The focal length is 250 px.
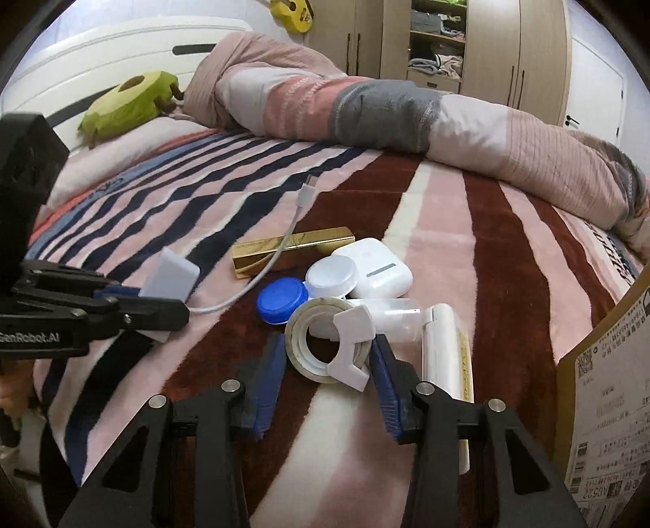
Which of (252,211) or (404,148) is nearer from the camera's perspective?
(252,211)

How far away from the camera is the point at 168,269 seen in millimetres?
124

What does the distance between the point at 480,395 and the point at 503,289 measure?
0.291ft

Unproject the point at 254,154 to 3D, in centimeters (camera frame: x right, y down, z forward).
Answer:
(-12.8, -22.2, 40.2)

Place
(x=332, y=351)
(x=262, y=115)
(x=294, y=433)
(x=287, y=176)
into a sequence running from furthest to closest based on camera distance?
(x=262, y=115)
(x=287, y=176)
(x=332, y=351)
(x=294, y=433)

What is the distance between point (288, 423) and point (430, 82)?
2094 mm

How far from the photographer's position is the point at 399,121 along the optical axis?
35.8 cm

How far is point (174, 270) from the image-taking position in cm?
12.5

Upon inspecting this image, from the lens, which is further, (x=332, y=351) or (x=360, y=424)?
(x=332, y=351)

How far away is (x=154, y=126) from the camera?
0.430m

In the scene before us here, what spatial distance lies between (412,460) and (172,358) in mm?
137

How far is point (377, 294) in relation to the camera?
14.0 cm

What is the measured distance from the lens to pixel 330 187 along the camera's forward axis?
0.889 ft

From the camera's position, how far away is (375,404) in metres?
0.108

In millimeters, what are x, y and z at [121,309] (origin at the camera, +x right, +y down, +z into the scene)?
(-102, 16, 93)

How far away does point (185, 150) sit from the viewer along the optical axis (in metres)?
0.454

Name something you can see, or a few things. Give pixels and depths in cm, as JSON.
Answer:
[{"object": "white tape dispenser", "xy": [329, 345], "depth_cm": 12.8}, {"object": "hub", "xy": [170, 276], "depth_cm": 12.5}, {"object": "rolled duvet", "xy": [366, 106], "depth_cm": 36.6}, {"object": "white round lid", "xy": [331, 276], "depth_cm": 13.7}, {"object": "blue cap", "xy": [282, 301], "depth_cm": 13.4}, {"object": "white earbud case", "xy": [376, 268], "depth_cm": 15.1}]

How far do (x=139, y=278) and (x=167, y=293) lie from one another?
7.3cm
